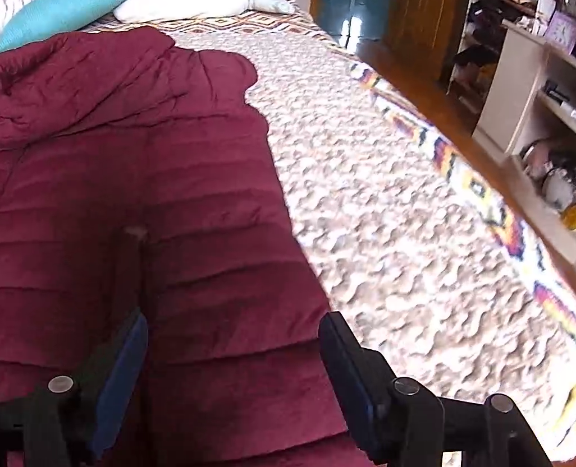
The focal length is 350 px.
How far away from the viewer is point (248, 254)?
0.679 ft

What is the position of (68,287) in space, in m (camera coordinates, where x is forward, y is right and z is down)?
(0.174, -0.128, 0.033)

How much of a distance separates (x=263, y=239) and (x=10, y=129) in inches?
10.32

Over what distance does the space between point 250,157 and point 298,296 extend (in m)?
0.139

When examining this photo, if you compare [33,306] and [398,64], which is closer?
[33,306]

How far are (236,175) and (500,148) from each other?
5.394 feet

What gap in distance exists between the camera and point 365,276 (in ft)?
0.772

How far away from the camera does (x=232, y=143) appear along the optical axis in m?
0.289

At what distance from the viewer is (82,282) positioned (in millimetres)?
179

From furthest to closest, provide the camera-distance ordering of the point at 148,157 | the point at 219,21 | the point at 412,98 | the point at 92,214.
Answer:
the point at 412,98
the point at 219,21
the point at 148,157
the point at 92,214

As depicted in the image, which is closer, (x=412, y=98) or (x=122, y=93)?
(x=122, y=93)

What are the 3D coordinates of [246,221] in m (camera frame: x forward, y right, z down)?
(0.228, -0.028, -0.008)

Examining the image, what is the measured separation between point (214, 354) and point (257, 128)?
221 millimetres

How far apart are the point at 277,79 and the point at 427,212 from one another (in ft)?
0.999

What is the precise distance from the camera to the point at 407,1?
7.781 feet

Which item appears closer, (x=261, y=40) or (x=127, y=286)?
(x=127, y=286)

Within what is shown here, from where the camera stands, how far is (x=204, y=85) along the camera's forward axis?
12.33 inches

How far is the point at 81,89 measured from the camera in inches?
10.10

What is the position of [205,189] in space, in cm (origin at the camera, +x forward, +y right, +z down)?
(24.7, -6.0, -3.2)

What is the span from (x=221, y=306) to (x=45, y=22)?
0.936m

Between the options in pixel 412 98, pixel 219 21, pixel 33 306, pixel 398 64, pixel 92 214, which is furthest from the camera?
pixel 398 64

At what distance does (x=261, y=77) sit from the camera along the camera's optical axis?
0.471 meters

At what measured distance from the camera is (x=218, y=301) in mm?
181
